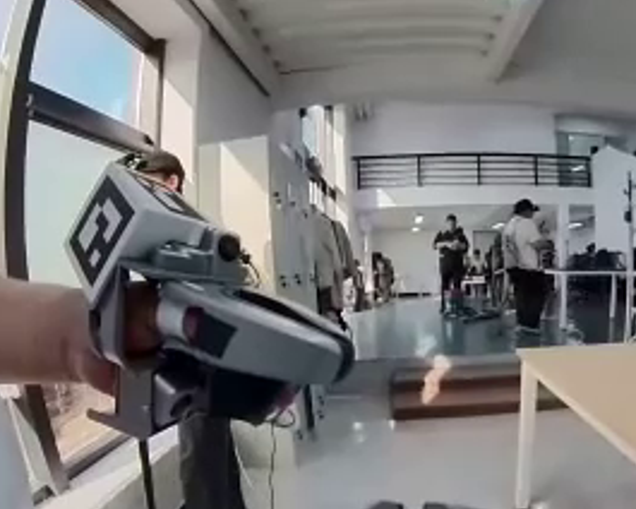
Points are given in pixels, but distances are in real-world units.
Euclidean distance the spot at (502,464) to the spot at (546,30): 304 cm
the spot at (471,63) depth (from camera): 281 cm
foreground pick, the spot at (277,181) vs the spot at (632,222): The spot at (277,181)
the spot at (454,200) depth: 515 cm
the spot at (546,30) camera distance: 220 cm
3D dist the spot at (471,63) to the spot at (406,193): 263 cm
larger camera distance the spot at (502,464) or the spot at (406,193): The spot at (406,193)
